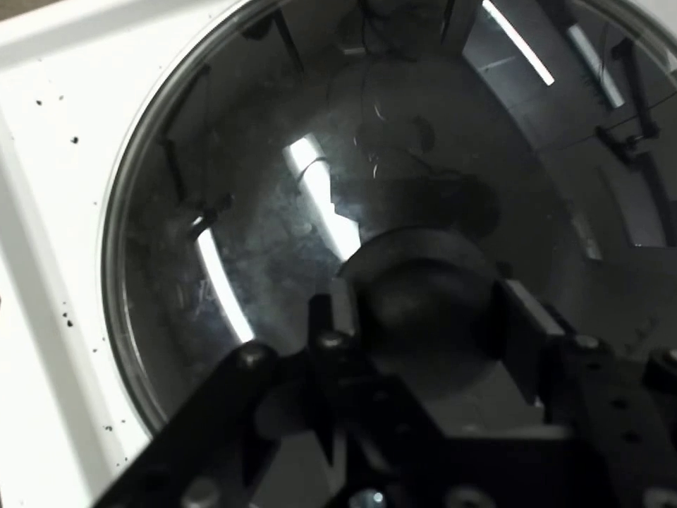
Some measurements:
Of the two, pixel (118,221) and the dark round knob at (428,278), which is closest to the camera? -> dark round knob at (428,278)
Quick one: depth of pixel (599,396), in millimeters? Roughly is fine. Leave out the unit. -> 100
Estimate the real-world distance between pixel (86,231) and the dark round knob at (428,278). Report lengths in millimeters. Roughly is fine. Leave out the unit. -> 279
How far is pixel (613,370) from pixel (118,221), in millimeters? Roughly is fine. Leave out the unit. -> 193
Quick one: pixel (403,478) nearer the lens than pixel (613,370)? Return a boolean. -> True
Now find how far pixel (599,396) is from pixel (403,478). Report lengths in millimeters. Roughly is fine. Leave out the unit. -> 46
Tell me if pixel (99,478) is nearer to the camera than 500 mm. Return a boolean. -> True
